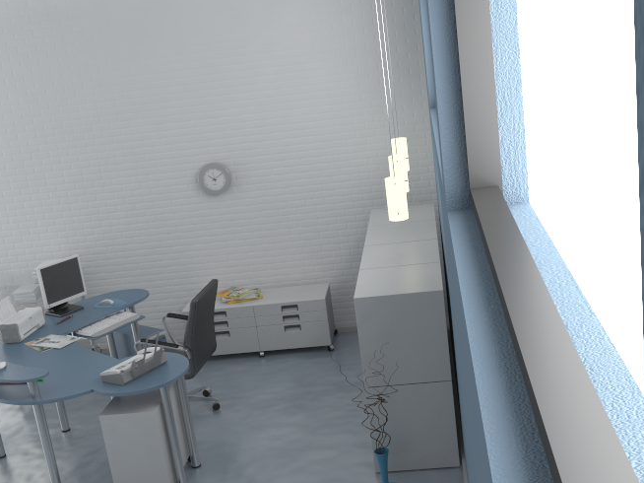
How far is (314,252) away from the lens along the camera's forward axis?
769cm

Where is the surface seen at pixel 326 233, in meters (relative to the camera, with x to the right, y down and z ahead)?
(0.04, -0.07, 7.64)

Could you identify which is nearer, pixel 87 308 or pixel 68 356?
pixel 68 356

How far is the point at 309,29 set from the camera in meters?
7.20

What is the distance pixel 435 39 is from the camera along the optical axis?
304cm

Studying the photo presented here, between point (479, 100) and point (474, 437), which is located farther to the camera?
point (479, 100)

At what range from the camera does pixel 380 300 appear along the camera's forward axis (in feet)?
16.6

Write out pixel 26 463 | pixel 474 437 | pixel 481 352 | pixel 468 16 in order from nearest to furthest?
pixel 481 352 → pixel 474 437 → pixel 468 16 → pixel 26 463

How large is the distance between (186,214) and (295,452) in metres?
2.75

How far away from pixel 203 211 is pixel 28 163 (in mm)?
1580

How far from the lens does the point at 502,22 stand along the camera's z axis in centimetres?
300

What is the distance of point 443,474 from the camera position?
206 inches

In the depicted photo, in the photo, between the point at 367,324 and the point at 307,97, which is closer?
the point at 367,324

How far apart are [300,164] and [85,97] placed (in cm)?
191

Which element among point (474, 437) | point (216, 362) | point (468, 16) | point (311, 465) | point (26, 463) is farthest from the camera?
point (216, 362)

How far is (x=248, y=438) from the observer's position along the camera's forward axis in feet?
19.9

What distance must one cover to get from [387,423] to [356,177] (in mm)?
2768

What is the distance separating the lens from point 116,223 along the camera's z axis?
307 inches

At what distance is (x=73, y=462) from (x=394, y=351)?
2486 millimetres

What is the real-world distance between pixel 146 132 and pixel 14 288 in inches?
76.6

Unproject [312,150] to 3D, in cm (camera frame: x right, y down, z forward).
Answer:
(-8, -77, 746)

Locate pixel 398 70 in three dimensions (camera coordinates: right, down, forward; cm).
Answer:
(63, -141, 721)

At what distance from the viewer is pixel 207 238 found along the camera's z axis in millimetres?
7754
